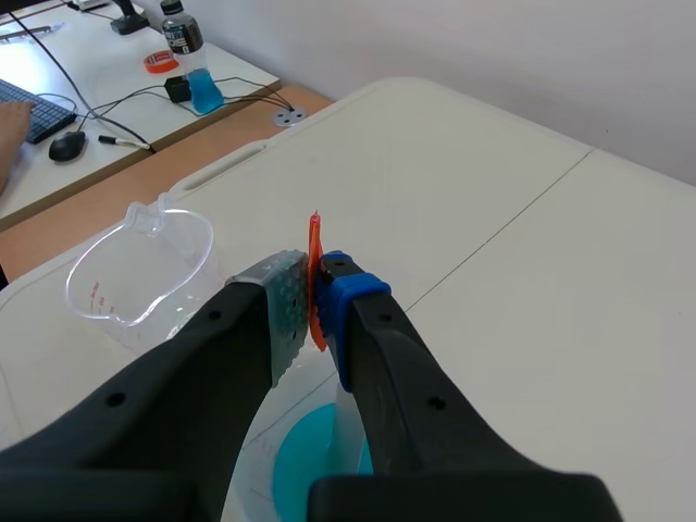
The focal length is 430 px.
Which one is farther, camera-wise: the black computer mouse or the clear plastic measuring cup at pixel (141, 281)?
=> the black computer mouse
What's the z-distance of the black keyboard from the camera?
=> 98.8 cm
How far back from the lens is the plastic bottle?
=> 82.5 cm
